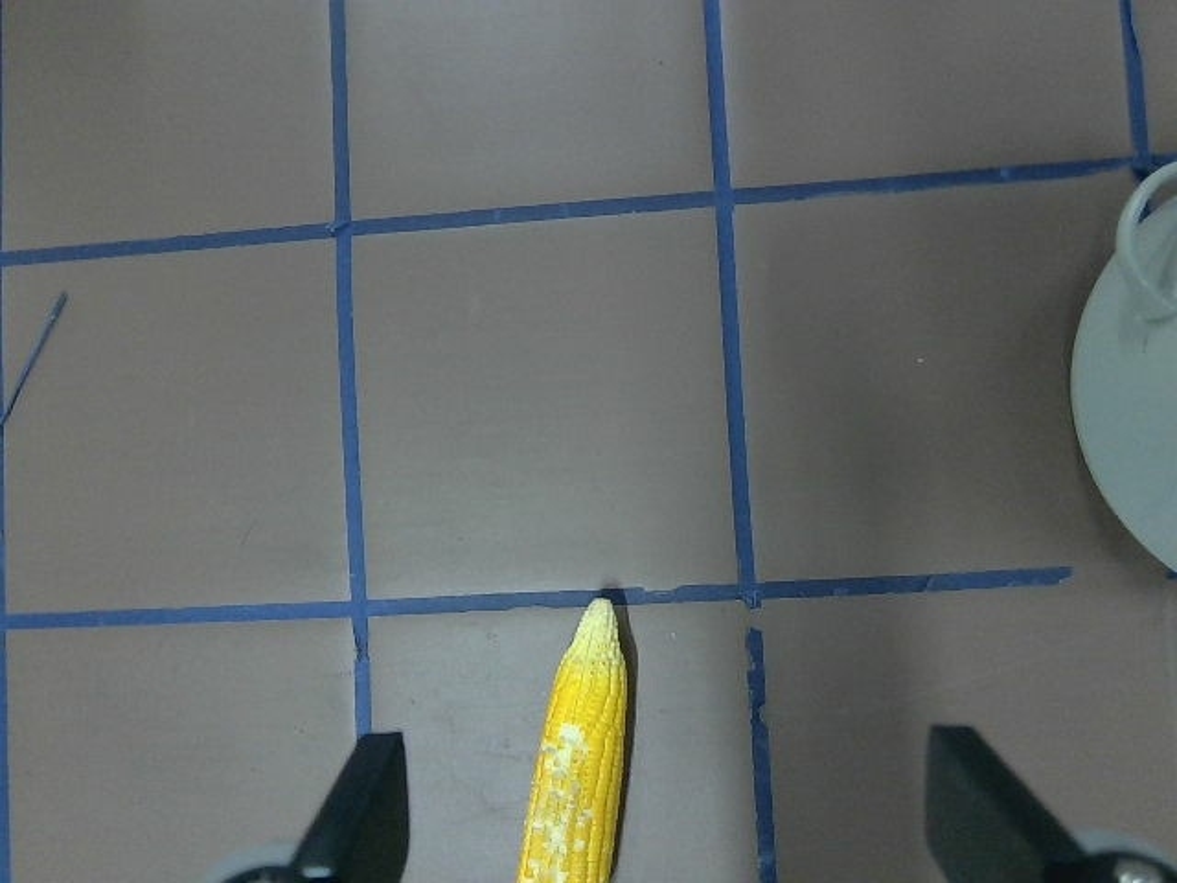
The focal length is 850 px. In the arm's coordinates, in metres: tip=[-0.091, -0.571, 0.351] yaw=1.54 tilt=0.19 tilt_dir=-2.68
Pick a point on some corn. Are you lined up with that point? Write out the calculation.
Corn: at (571, 828)
Spot straight below the gripper: (667, 573)
Offset right in the image: about -0.055 m
Offset up in the image: about -0.136 m
Image right, in the arm's axes = (cos(yaw), sin(yaw)) = (cos(1.54), sin(1.54)) = (0.031, 1.000)
Image up, in the arm's axes = (-sin(yaw), cos(yaw)) = (-1.000, 0.031)
Move = offset right * image right + offset up * image up = -0.055 * (0.031, 1.000) + (-0.136) * (-1.000, 0.031) = (0.134, -0.059) m
Goal = tip + move = (-0.091, -0.571) + (0.134, -0.059) = (0.043, -0.630) m
Length of the move = sqrt(0.134^2 + (-0.059)^2) = 0.146 m
Lined up (within 0.02 m)? 0.146 >= 0.02, so no
